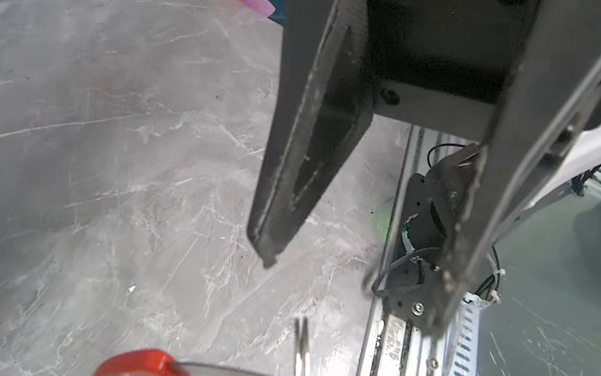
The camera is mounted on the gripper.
[INFO] pixel 50,10/pixel 349,124 farther from lens: pixel 50,10
[INFO] foreground pick, pixel 61,4 vs pixel 315,363: pixel 315,363
[INFO] camera range to pixel 369,206: 537 millimeters
